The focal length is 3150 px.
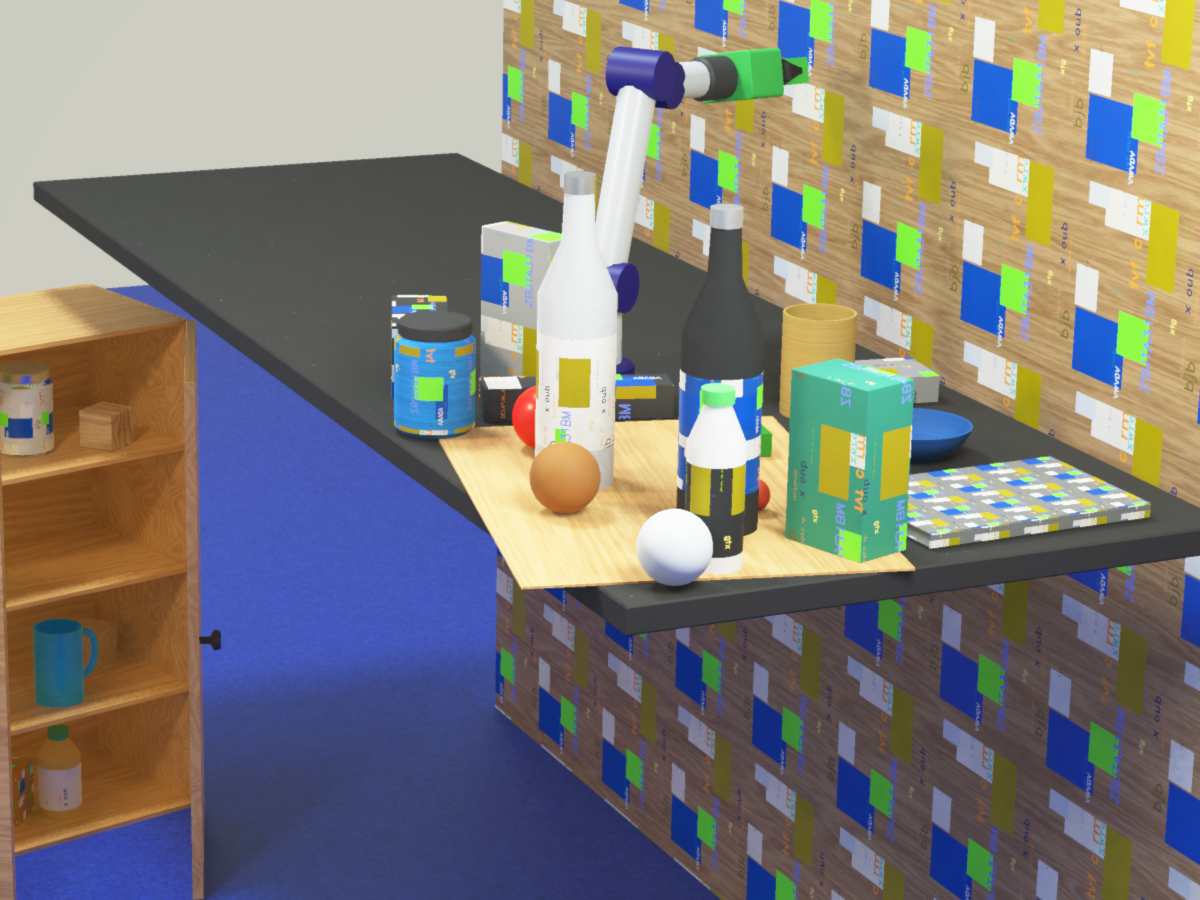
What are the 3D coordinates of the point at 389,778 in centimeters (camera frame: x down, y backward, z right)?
(48.2, -461.7, -30.9)

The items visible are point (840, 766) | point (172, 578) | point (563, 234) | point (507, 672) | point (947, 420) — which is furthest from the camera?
point (507, 672)

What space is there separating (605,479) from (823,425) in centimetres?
28.3

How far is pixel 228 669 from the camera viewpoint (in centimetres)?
503.8

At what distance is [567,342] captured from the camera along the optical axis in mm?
2965

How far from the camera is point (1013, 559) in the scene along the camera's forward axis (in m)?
2.860

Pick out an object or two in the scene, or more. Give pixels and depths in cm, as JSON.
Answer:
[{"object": "box", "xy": [849, 459], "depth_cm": 280.2}, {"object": "book", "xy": [1012, 502], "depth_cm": 295.7}]

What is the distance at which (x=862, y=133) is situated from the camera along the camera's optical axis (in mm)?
3675

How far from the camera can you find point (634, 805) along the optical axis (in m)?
4.461

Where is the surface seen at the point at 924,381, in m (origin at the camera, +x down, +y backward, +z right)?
(-0.073, -3.338, 0.344)

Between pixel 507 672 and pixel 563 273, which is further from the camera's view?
pixel 507 672

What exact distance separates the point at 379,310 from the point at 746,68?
519 millimetres

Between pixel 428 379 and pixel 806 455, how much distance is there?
1.557 ft

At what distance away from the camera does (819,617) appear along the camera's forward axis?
3.896 metres

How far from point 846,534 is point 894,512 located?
49 mm

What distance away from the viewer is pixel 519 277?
3310 mm

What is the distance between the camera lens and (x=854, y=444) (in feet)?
9.168

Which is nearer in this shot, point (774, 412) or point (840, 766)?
point (774, 412)
